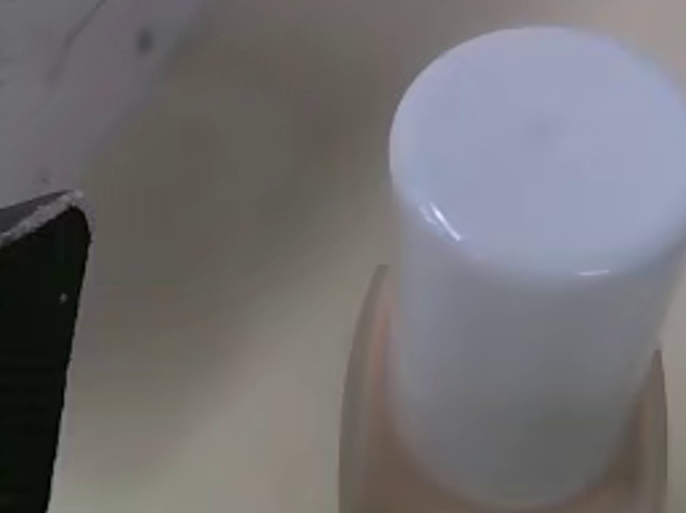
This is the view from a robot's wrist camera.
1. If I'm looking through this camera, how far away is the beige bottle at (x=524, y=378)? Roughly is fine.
85 millimeters
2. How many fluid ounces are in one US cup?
8 fluid ounces
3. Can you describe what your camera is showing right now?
A beige bottle with a tall, shiny white cap stands on the right over a pale, blurry surface, with part of a black object at the left edge and a greyish patch in the upper left corner.
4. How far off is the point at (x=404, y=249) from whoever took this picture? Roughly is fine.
83 millimeters
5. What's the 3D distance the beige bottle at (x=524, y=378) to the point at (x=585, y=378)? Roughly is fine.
5 millimeters
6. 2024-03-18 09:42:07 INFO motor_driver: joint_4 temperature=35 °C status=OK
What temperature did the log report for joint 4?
The log reported 35 °C for joint 4.
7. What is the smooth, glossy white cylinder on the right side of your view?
It looks like the cap of a bottle.
